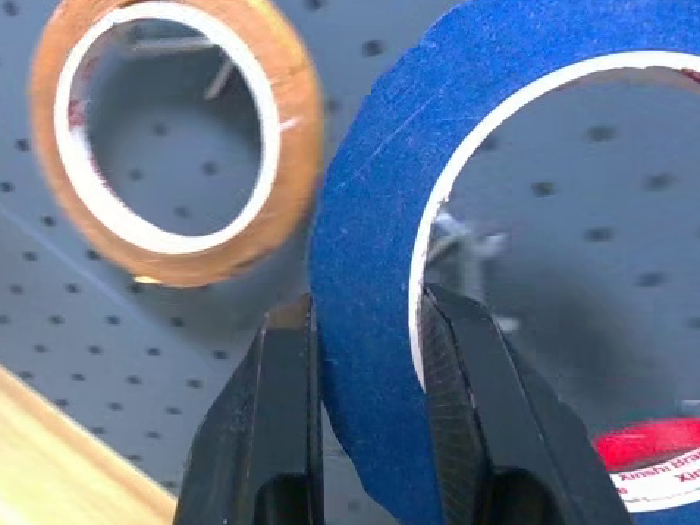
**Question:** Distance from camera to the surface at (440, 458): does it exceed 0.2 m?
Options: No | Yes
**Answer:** No

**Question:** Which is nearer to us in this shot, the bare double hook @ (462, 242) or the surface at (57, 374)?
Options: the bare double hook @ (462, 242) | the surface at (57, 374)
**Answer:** the bare double hook @ (462, 242)

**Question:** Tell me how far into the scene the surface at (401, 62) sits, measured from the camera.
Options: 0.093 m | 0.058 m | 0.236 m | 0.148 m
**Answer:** 0.093 m

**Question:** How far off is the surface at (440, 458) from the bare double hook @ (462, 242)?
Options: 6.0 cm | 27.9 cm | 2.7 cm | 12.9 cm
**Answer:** 12.9 cm

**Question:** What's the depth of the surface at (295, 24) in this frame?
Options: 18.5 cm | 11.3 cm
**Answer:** 18.5 cm

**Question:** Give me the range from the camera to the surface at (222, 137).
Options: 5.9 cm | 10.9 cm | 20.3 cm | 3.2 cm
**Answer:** 20.3 cm

